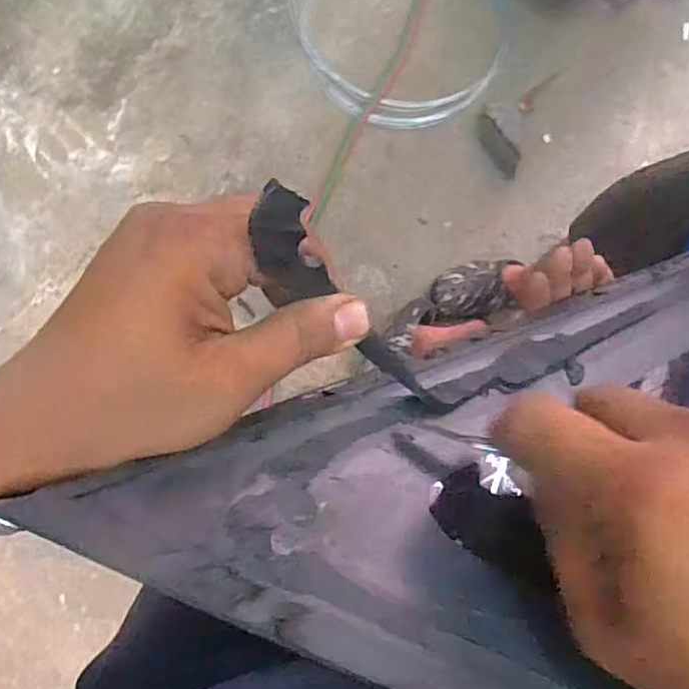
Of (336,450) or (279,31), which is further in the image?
(279,31)

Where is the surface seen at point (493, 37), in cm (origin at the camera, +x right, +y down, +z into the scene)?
(32.8, -67.6, 138.0)

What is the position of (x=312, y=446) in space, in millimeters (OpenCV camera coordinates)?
(-13, 41, 253)

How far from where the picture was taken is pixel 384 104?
137.3cm

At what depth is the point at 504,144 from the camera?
1.352 m

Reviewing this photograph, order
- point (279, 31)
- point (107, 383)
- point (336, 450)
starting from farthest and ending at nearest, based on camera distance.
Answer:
1. point (279, 31)
2. point (336, 450)
3. point (107, 383)

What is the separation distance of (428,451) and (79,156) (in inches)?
51.57

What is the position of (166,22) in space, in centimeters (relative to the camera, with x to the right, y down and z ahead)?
(-39.4, -71.3, 139.0)

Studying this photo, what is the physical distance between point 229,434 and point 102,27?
1.444 metres

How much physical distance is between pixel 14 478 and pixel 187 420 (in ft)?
0.198

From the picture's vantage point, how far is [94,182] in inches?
52.09

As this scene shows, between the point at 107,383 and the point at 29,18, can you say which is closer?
the point at 107,383

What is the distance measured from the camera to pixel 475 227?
54.52 inches

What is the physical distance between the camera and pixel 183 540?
0.690 ft

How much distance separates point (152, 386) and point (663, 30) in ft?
5.077

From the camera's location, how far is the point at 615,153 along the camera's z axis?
53.60 inches

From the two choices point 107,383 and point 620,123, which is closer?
point 107,383

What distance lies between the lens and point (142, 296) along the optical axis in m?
0.210

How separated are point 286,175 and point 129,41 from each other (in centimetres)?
44.4

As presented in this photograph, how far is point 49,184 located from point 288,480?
4.315 feet

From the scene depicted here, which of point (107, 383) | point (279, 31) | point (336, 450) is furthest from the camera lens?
point (279, 31)

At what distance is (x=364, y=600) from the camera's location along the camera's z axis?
0.218 meters

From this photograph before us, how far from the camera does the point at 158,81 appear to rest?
1386 mm
